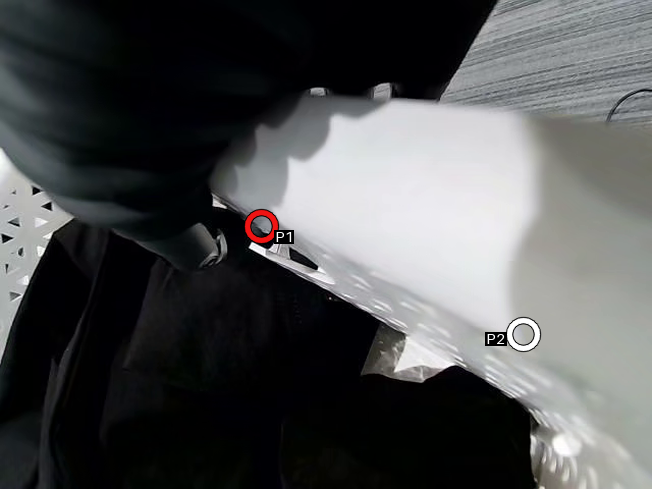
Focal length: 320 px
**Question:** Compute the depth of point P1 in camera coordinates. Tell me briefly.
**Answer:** I'd estimate 8.7 cm.

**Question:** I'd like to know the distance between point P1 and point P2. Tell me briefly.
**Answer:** About 6.3 cm apart.

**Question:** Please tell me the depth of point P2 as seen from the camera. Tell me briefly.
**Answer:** It's roughly 4.6 cm from the lens.

